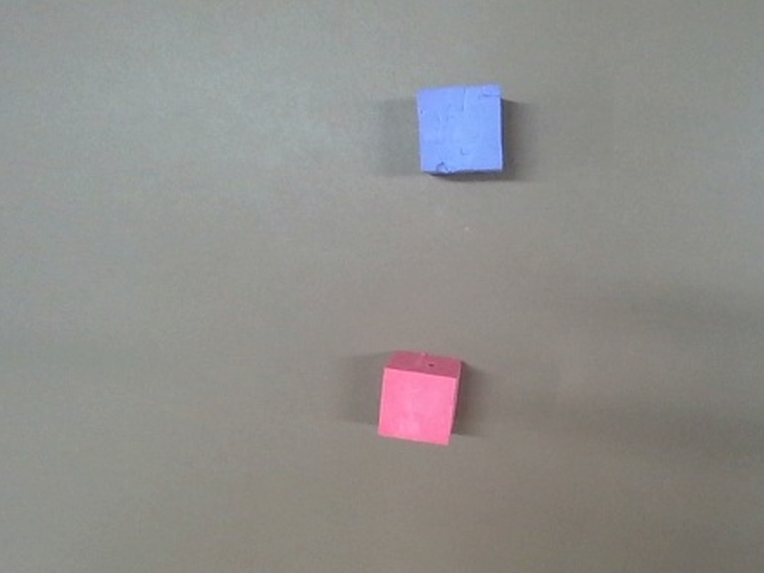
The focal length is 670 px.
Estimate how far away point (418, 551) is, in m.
0.651
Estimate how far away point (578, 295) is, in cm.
57.8
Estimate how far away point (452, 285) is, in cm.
58.1
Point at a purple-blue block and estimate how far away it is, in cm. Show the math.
Position in the image: (459, 118)
Endpoints: (458, 86), (462, 170)
Size in pixels = √((462 − 458)² + (170 − 86)²) = 84 px
Physical size ≈ 6.0 cm
Distance = focal length × physical size ÷ size in pixels = 670 × 6.0 ÷ 84 = 47.9 cm
